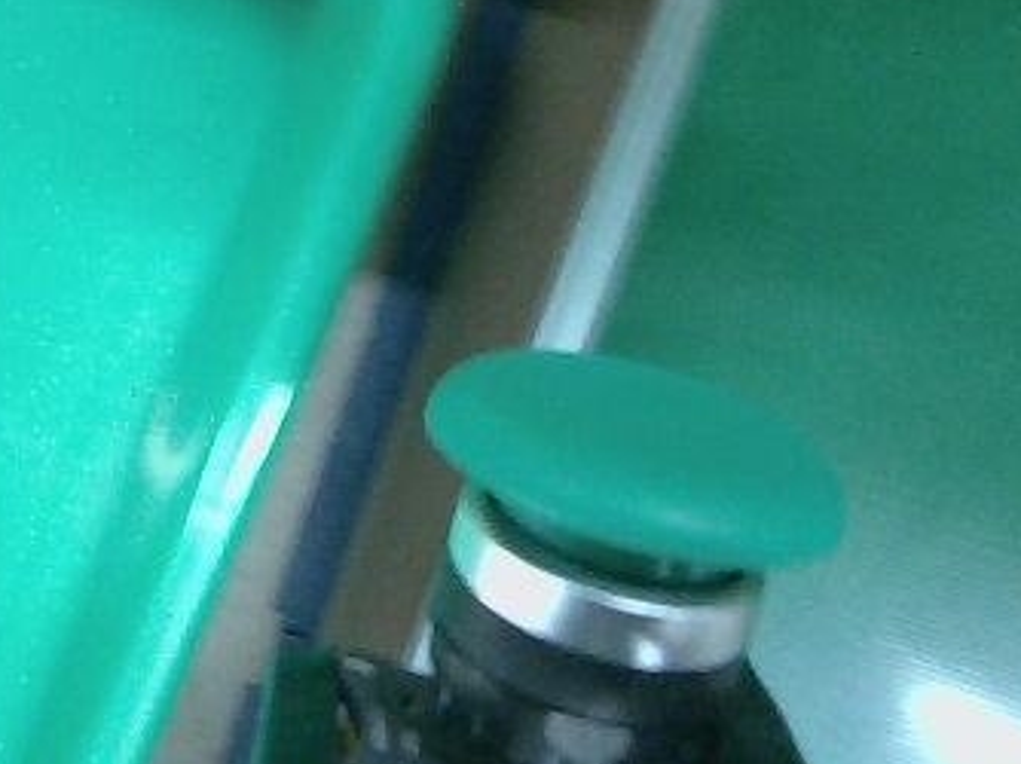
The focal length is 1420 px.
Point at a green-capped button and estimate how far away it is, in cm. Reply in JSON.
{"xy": [625, 456], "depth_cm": 13.1}
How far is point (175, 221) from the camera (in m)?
0.24
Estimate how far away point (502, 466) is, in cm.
13.1
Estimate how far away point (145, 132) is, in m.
0.24
